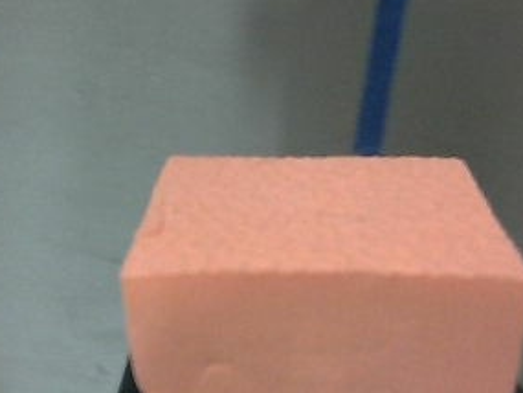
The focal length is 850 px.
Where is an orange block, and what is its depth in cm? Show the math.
Location: (325, 305)
Opposite edges: (140, 387), (514, 387)
Size in the image = 514 − 140 = 374 px
Physical size ≈ 5.3 cm
Depth = focal length × physical size / size in the image = 850 × 5.3 / 374 = 12.0 cm
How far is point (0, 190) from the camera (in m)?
0.300
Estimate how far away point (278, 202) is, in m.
0.136
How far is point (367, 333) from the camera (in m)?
0.118
